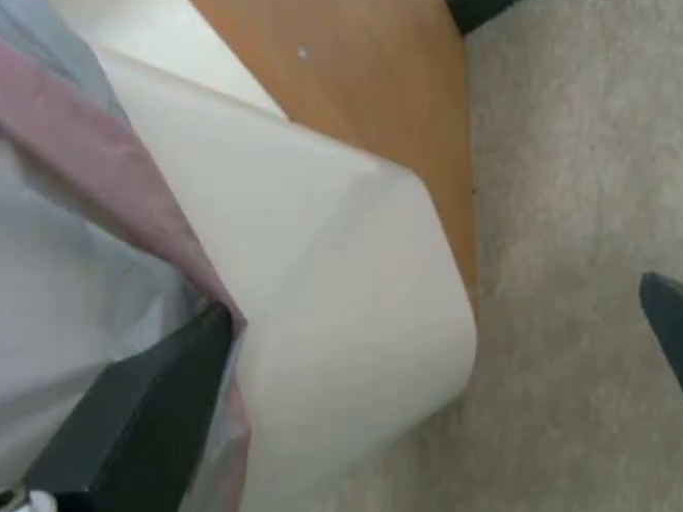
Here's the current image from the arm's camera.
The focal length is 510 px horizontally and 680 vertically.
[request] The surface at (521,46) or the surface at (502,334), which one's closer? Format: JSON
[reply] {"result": "surface at (502,334)"}
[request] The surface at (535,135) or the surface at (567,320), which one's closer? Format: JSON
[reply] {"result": "surface at (567,320)"}
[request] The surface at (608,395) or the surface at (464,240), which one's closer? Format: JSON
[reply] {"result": "surface at (608,395)"}
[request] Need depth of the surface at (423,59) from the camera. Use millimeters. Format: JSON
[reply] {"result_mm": 534}
